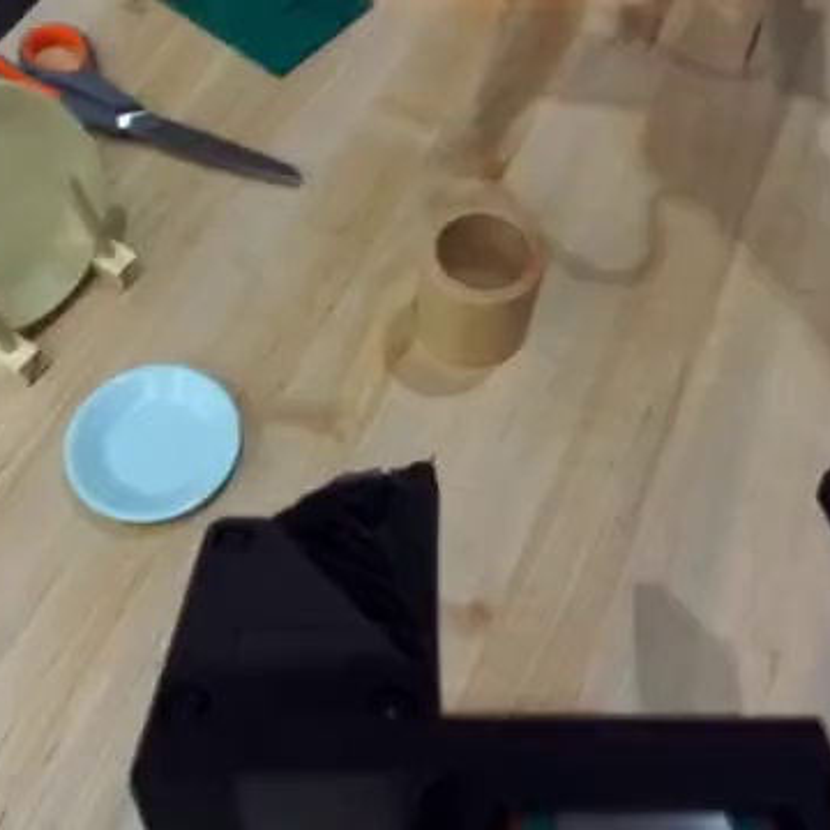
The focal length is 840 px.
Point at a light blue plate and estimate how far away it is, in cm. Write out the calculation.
Pixel: (153, 441)
Endpoints: (65, 443), (240, 443)
Size in the image = 240 - 65 = 175 px
Actual size: about 7.9 cm
Distance = focal length * actual size / size in the image = 840 * 7.9 / 175 = 37.9 cm
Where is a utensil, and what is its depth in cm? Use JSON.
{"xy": [61, 61], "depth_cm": 49.3}
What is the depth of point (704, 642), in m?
0.368
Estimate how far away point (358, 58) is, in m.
0.513
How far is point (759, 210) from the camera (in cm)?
47.4
